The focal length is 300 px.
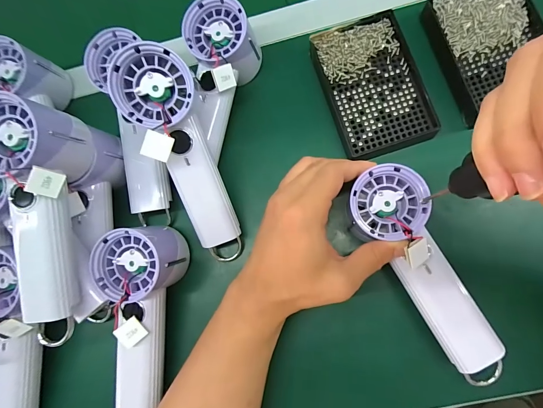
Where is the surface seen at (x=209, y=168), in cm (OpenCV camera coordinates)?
(-5.5, -3.2, 27.4)

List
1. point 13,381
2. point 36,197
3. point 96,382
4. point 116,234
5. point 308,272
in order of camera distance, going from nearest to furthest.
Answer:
1. point 308,272
2. point 36,197
3. point 116,234
4. point 13,381
5. point 96,382

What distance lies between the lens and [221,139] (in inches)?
12.28

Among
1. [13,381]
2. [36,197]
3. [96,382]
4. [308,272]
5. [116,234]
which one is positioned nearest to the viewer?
[308,272]

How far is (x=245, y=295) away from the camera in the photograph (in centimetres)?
23.7

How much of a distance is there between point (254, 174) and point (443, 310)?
218 mm

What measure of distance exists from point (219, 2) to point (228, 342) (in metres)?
0.30

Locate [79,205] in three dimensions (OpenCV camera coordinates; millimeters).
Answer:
(-173, 1, 280)

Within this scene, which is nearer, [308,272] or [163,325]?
[308,272]

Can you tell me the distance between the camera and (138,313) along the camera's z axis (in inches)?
10.55

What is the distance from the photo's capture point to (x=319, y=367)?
278 millimetres

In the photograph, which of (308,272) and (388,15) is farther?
(388,15)

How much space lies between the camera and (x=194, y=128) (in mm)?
265

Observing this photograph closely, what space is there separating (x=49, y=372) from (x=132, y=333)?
13.0 cm

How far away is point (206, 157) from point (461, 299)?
244mm

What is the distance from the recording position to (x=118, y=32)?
0.30m

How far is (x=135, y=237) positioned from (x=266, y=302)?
0.424 ft

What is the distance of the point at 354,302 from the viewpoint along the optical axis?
288 millimetres

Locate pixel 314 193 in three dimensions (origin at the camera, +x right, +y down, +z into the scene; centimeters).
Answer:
(3.2, -0.8, 21.9)

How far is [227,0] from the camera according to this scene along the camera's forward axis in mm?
284

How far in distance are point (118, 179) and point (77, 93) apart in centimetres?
14.4

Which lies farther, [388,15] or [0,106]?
[388,15]

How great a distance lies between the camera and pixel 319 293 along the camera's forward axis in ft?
0.72
